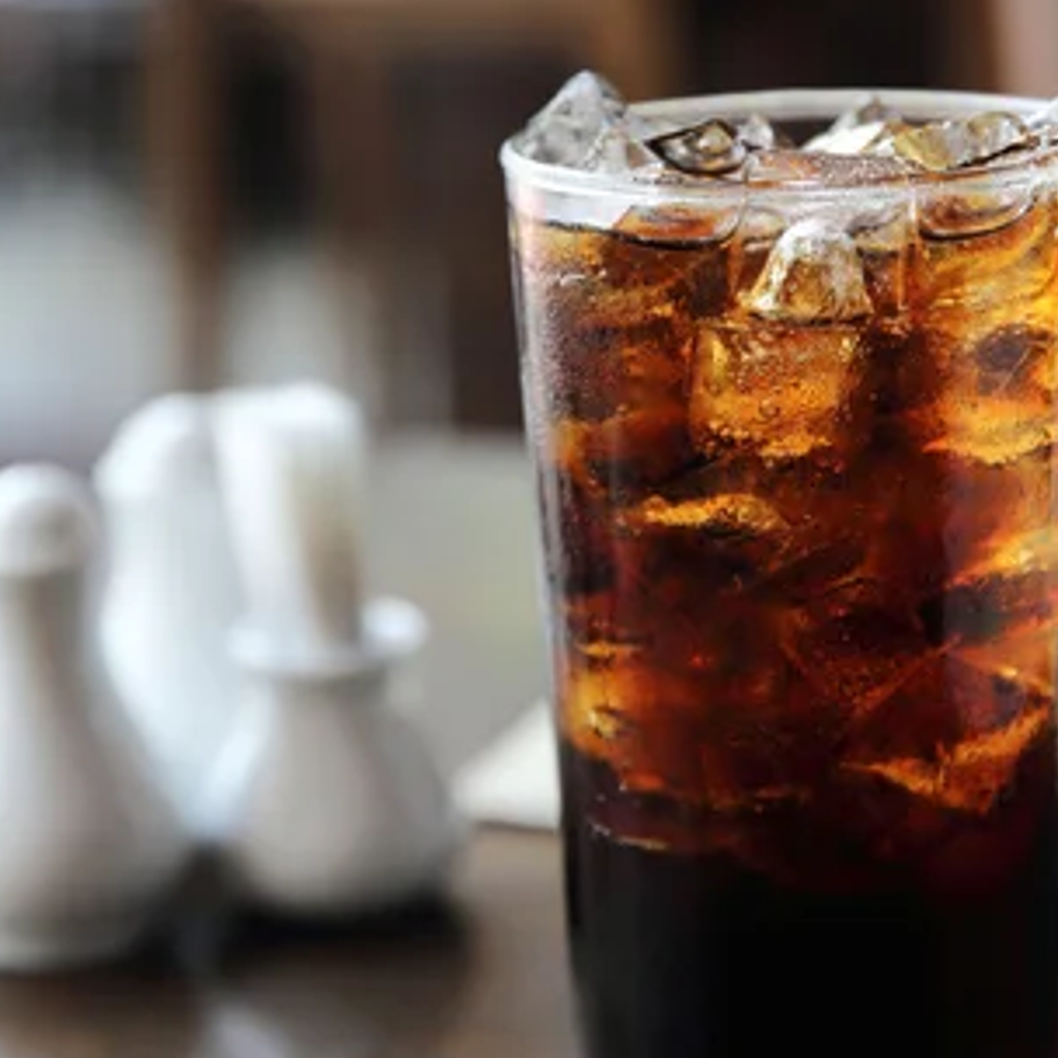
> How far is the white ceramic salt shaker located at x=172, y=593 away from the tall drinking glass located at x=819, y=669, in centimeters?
20.7 centimeters
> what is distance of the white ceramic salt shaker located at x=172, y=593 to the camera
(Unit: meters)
0.790 meters
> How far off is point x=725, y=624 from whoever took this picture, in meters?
0.612 meters
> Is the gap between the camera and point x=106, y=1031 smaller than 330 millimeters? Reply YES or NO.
NO
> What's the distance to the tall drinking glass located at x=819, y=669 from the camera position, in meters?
0.610 meters
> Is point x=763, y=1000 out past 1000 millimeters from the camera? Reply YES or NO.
NO
